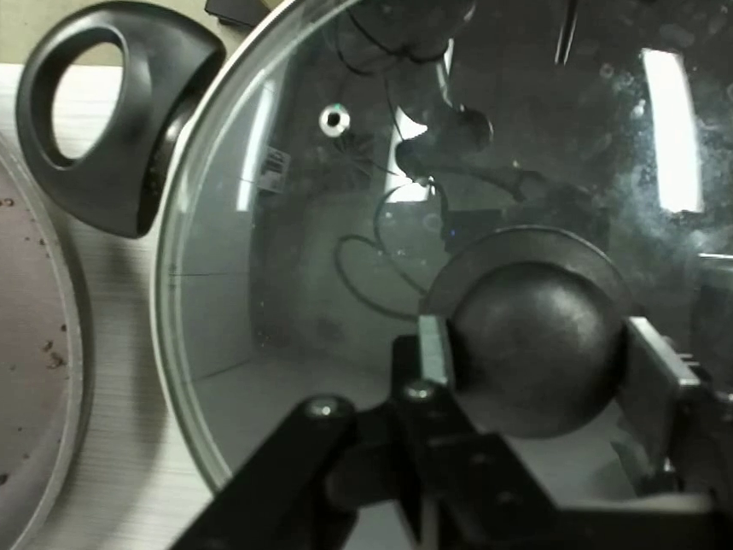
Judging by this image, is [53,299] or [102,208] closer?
[102,208]

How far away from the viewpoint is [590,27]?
19.5 cm

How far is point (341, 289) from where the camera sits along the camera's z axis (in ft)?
0.72

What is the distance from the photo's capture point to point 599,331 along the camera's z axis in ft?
0.49

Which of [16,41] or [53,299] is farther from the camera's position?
[16,41]

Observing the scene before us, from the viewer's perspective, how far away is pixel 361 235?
21.6cm

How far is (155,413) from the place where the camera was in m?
0.36

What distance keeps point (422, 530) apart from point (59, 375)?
31.3cm

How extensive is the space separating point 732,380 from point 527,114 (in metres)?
0.11

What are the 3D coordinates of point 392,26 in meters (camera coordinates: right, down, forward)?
(0.009, -0.080, 0.203)

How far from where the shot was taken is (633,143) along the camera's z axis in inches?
7.69

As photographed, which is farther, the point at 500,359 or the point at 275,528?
the point at 500,359

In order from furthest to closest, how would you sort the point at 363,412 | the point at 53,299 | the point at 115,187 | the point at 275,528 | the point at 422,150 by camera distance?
the point at 53,299 → the point at 115,187 → the point at 422,150 → the point at 363,412 → the point at 275,528

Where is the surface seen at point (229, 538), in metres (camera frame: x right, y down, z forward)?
(-0.019, 0.037, 0.088)

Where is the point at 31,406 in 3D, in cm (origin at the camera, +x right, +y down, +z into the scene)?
(-18.9, 7.5, 36.9)

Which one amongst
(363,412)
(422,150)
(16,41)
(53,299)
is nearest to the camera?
(363,412)

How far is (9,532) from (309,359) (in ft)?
0.72

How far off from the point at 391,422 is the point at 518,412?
0.148 feet

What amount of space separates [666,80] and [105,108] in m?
0.28

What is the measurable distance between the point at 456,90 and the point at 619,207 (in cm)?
6.5

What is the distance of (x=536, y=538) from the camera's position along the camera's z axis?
78 mm

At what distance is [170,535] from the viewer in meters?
0.37

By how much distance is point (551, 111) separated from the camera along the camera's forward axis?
7.86 inches
